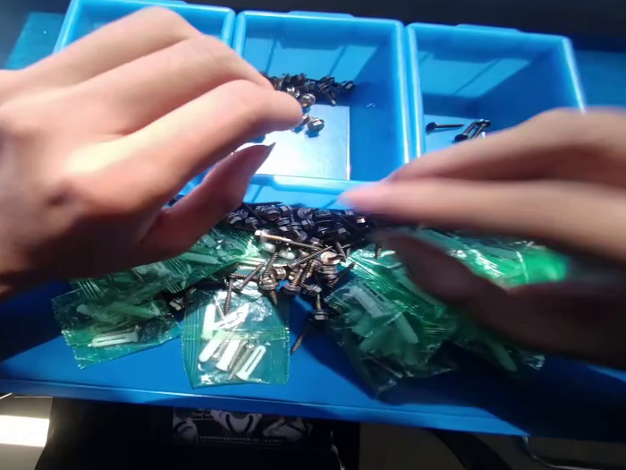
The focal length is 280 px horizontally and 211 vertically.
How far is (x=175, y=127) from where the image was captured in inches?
2.31

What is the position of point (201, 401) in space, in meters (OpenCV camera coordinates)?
(-0.059, 0.123, 0.144)

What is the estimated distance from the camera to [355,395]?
175 millimetres

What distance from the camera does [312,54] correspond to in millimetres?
204

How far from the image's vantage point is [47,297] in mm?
113

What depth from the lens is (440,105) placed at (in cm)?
27.7

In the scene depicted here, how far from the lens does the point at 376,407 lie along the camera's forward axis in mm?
178

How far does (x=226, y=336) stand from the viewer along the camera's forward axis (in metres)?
0.153

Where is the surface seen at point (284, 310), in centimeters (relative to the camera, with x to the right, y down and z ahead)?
(-1.7, 6.0, 17.3)

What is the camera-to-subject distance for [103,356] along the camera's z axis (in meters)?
0.125

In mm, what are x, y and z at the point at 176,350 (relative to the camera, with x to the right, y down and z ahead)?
(-73, 87, 142)

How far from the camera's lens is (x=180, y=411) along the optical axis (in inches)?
9.01
